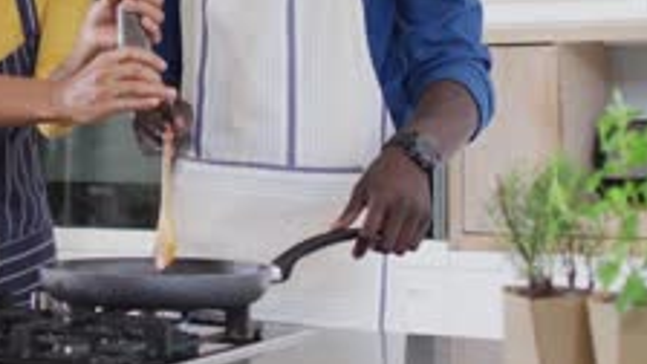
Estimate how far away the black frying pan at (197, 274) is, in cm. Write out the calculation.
Edge pixels: (42, 274), (355, 238)
Physical size ≈ 30.8 cm
Size in the image = √((355 - 42)² + (274 - 238)²) = 315 px
Focal length ≈ 1660 px
Depth = focal length · physical size / size in the image = 1660 · 30.8 / 315 = 162.3 cm
